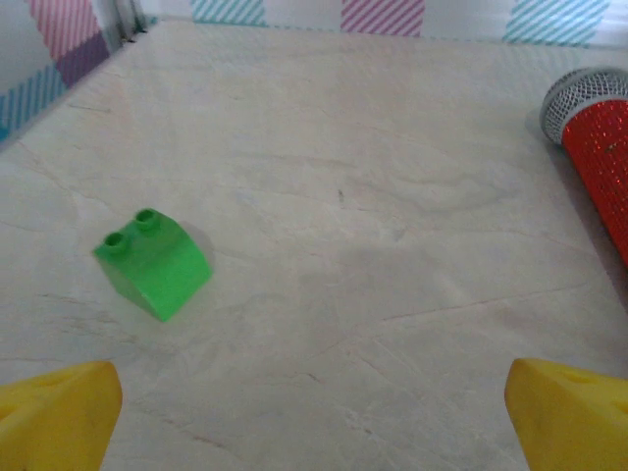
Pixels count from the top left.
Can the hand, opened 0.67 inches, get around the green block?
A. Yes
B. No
B.
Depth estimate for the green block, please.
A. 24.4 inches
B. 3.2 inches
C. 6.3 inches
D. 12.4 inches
C.
